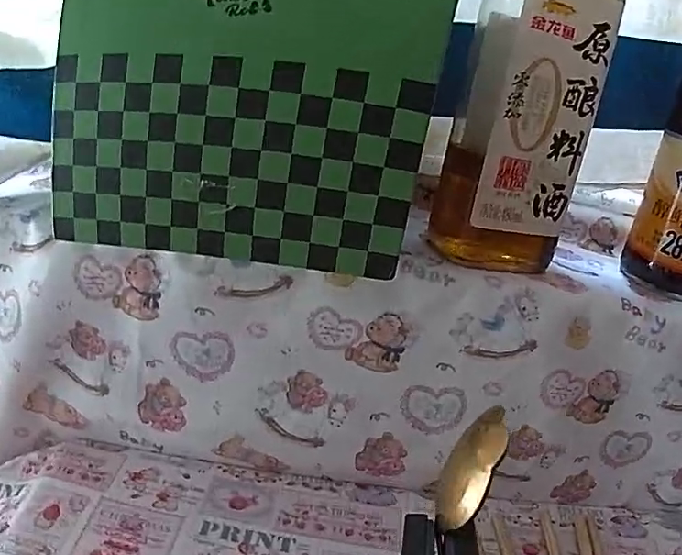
Does the point at (357, 257) lie beyond 40 cm of the camera?
1) No
2) Yes
1
The point at (555, 189) is how far from the camera?
1) 149.7 cm
2) 48.6 cm
3) 27.7 cm
4) 85.3 cm
3
How far off is the point at (216, 432) from whoever took this picture?
1) 55.2 cm
2) 31.3 cm
2
Would the point at (96, 498) be more than 50 cm from the camera in this shot?
1) No
2) Yes
1
